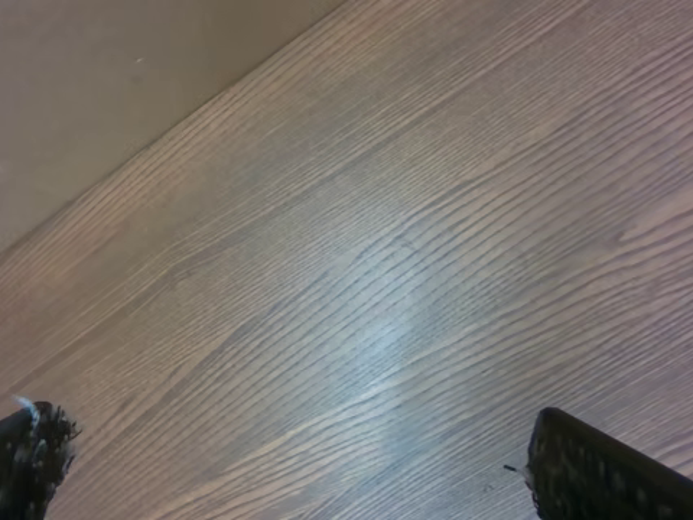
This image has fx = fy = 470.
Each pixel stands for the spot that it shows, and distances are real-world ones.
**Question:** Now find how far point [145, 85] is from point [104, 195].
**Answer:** They're about 0.157 m apart.

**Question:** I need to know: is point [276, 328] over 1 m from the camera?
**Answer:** no

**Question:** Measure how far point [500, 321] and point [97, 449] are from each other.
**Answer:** Roughly 0.455 m.

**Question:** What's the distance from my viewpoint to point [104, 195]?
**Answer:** 0.555 m.

